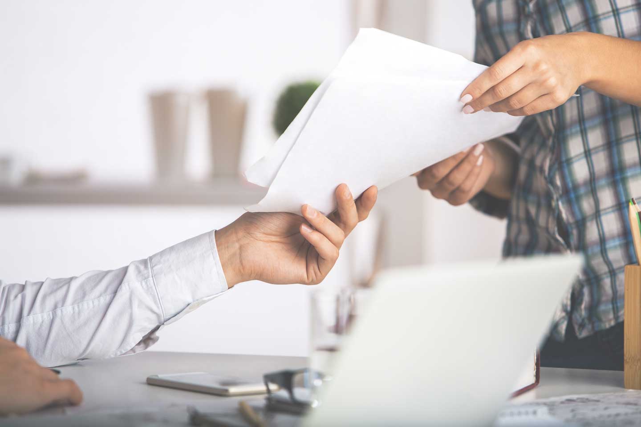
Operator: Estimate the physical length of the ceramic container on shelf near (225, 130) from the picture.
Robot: 17.6 cm
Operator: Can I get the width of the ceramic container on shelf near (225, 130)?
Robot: 6.8 cm
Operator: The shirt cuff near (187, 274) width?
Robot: 7.9 cm
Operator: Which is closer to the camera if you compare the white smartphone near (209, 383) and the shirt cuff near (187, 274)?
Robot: the white smartphone
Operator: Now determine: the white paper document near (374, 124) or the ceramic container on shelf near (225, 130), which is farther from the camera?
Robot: the ceramic container on shelf
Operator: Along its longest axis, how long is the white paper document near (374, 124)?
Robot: 27.0 cm
